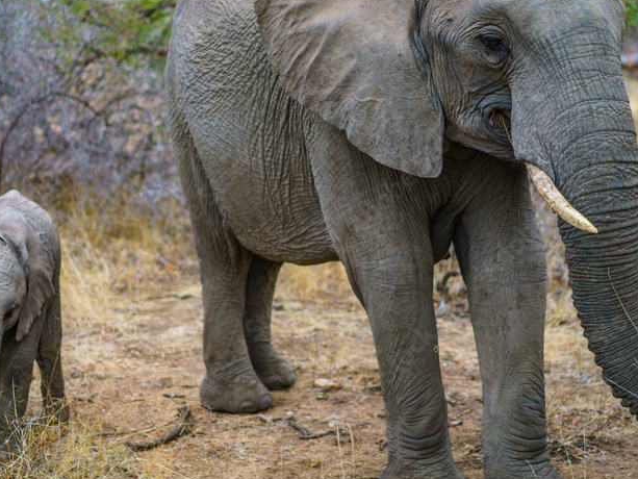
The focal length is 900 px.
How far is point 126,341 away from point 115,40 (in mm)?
3883

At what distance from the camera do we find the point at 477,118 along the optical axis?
379 cm

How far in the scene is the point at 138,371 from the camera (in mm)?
6817

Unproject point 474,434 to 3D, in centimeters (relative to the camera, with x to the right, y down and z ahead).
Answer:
(93, 116, 545)

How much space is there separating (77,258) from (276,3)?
5.72 meters

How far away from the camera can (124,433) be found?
5531 millimetres

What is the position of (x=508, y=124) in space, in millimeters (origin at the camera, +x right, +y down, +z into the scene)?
(784, -477, 3732)

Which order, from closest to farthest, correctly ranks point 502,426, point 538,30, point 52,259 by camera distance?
point 538,30
point 502,426
point 52,259

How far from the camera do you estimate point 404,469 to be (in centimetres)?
439

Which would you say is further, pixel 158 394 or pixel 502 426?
pixel 158 394

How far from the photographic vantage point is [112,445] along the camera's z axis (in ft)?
17.1

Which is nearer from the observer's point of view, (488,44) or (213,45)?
(488,44)

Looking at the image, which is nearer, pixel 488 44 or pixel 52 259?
pixel 488 44

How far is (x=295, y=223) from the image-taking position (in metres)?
5.19

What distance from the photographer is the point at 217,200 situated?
5.76 m

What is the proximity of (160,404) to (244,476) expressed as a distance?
1330mm

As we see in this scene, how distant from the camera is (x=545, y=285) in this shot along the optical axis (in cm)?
427

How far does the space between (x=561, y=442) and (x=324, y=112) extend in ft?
7.67

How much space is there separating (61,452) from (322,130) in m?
2.26

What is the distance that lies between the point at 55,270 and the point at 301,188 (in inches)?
62.7

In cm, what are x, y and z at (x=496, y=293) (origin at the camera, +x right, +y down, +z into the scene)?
(83, 25, 422)

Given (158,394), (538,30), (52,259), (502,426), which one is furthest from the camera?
(158,394)

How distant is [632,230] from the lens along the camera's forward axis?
134 inches
